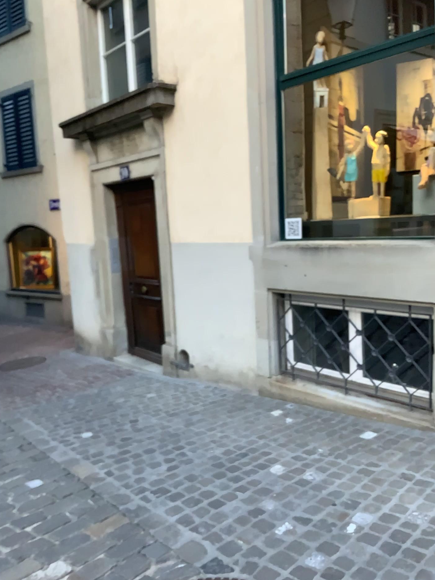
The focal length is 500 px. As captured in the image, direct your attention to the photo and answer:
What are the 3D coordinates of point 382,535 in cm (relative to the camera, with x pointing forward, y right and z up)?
(231, 76, -113)

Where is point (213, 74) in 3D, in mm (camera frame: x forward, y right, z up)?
(4623, -34, 2005)

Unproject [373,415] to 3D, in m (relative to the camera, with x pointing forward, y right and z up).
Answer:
(3.73, 1.16, -0.94)

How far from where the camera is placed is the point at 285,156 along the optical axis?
4761mm

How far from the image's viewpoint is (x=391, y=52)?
11.4 ft

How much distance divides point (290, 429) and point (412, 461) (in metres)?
0.95

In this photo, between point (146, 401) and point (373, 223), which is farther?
point (146, 401)

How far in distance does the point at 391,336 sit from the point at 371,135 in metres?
1.68

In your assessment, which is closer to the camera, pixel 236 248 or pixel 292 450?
pixel 292 450

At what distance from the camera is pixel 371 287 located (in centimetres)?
362

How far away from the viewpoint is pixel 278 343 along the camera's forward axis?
14.9 ft

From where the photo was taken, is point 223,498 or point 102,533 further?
point 223,498

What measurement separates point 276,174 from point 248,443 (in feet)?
7.38

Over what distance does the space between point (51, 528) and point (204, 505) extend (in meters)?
0.81

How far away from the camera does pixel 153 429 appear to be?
3961mm

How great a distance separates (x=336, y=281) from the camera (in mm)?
3854

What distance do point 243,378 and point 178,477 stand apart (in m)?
1.85

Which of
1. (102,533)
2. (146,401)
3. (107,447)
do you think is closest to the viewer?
(102,533)

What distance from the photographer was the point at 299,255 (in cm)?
411

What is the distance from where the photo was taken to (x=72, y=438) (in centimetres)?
391

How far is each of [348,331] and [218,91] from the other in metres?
2.49

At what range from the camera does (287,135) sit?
4834mm

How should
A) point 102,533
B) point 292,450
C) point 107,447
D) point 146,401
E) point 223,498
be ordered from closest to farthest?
point 102,533 < point 223,498 < point 292,450 < point 107,447 < point 146,401
